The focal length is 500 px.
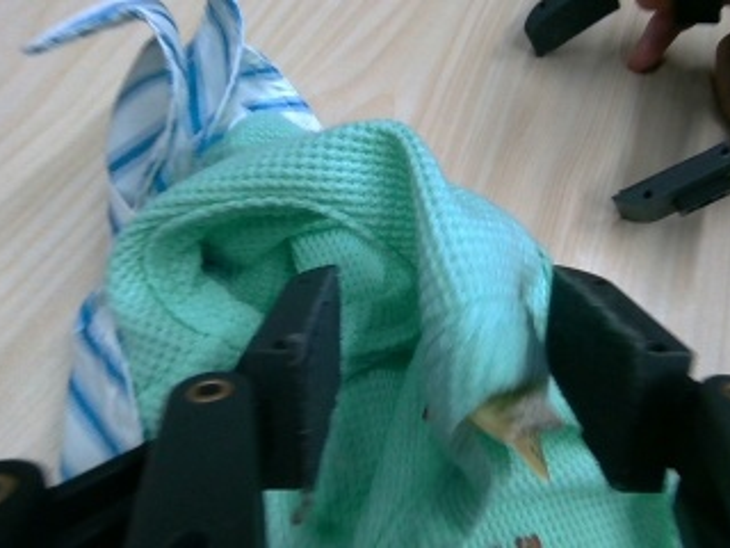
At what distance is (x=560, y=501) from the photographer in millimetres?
139

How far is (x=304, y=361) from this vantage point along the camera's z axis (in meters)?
0.072

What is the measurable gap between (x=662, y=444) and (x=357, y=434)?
0.235 feet

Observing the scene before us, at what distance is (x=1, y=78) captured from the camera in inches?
7.18

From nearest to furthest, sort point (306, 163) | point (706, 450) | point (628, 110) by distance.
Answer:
point (706, 450) < point (306, 163) < point (628, 110)

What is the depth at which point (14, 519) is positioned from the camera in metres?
0.051

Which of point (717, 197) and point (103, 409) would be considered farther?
point (717, 197)

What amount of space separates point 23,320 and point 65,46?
0.360 ft

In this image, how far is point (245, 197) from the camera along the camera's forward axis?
99 mm

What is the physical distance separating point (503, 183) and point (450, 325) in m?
0.121

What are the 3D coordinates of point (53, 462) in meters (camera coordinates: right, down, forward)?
(-0.078, 0.047, 0.130)

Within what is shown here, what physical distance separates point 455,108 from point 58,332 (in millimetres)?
162

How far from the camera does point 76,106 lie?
0.594 feet

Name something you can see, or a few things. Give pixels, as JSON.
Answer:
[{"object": "blue-striped cloth", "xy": [163, 103]}]

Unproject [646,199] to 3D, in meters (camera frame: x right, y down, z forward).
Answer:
(0.100, -0.026, 0.168)

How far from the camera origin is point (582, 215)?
0.188 meters

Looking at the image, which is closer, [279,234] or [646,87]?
[279,234]

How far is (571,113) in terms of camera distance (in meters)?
0.213
